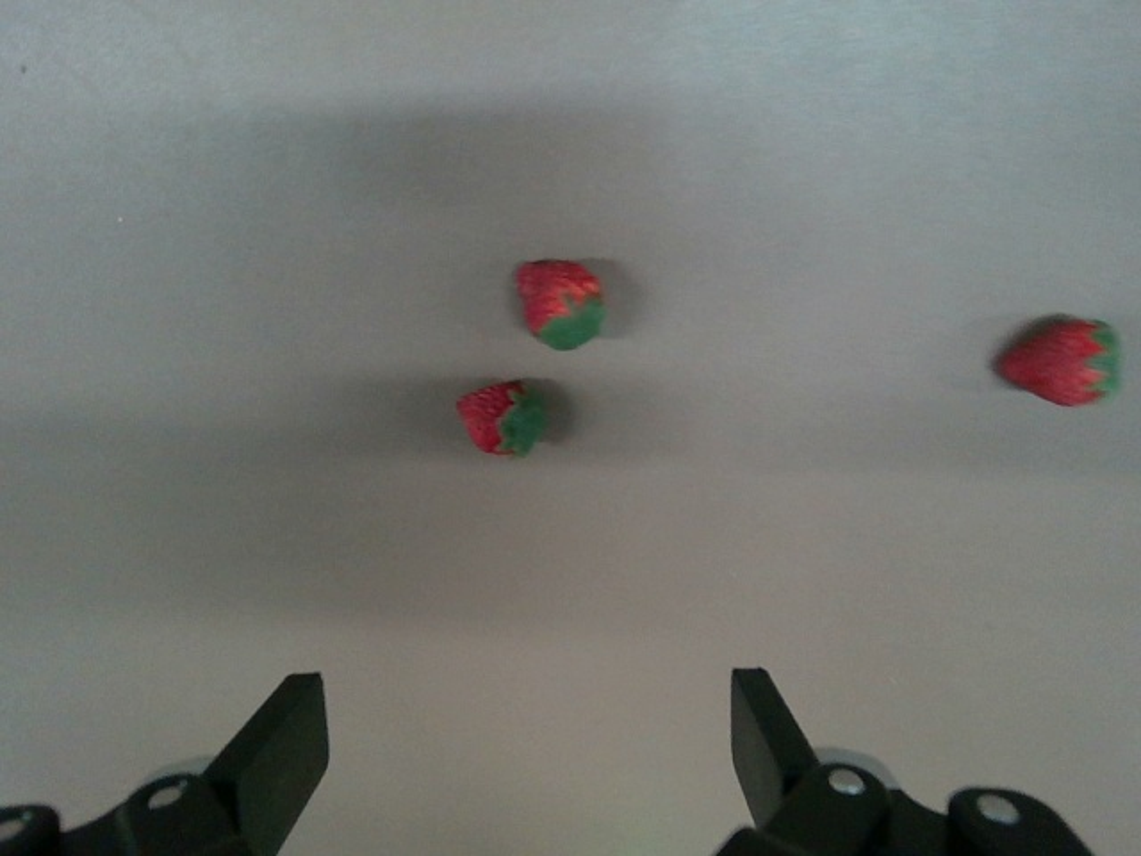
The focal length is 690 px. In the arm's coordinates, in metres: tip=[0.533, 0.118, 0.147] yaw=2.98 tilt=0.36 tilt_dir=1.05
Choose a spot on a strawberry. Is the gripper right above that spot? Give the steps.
Strawberry: at (1063, 361)
Where the gripper would land: (590, 419)
Offset right in the image ≈ 0.171 m
Offset up in the image ≈ 0.041 m
Image right, in the arm's axes = (cos(yaw), sin(yaw)) = (cos(2.98), sin(2.98)) = (-0.987, 0.161)
Image up, in the arm's axes = (-sin(yaw), cos(yaw)) = (-0.161, -0.987)
Move = offset right × image right + offset up × image up = 0.171 × (-0.987, 0.161) + 0.041 × (-0.161, -0.987) = (-0.175, -0.013) m
New position = tip + move = (0.533, 0.118) + (-0.175, -0.013) = (0.358, 0.105) m
Distance to move = √((-0.175)² + (-0.013)²) = 0.175 m
Lined up (within 0.02 m)? 0.175 ≥ 0.02, so no
